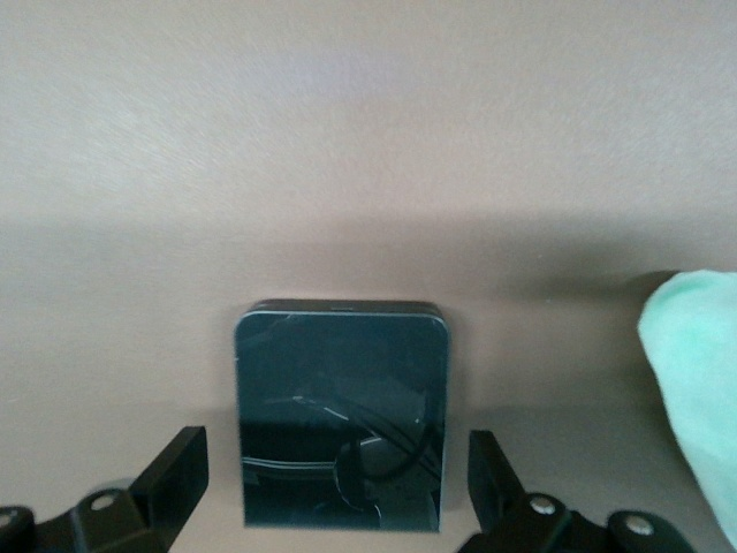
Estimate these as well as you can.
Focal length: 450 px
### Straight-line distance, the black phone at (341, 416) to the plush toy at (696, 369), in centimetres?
about 11 centimetres

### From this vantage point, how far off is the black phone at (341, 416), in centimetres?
about 15 centimetres

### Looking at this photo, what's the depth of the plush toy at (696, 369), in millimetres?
about 127 millimetres

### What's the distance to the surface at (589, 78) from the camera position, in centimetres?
about 14 centimetres

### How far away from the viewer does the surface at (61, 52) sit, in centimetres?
about 15 centimetres

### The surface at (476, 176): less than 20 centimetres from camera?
yep

